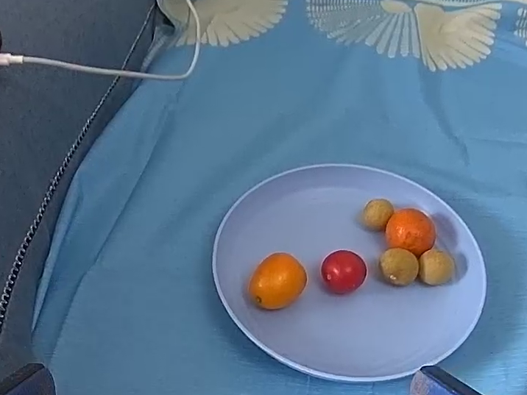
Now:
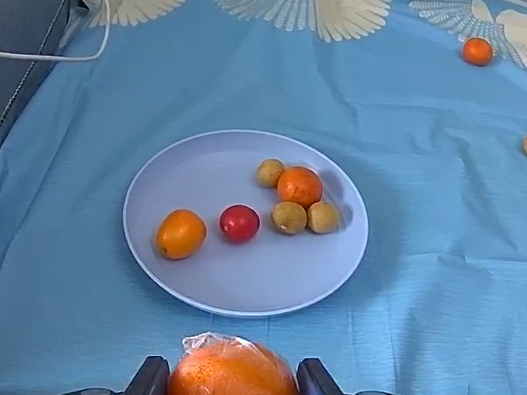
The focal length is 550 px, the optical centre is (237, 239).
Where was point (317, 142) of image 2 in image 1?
[427, 180]
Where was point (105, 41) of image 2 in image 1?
[195, 60]
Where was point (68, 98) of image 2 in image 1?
[152, 121]
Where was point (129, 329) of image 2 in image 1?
[215, 387]
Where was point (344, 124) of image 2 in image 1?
[454, 161]
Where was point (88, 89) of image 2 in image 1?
[175, 112]
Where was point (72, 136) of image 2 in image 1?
[156, 163]
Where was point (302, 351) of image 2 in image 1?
out of view
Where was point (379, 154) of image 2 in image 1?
[493, 195]
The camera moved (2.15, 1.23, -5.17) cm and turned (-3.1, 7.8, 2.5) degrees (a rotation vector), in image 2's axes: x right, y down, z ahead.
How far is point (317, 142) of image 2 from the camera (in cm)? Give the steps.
Same point in image 1: (427, 180)
Lens distortion: too large to triangulate
Depth ≈ 53.4 cm
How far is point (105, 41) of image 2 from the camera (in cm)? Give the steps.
Same point in image 1: (195, 60)
Lens distortion: too large to triangulate
Depth ≈ 63.2 cm
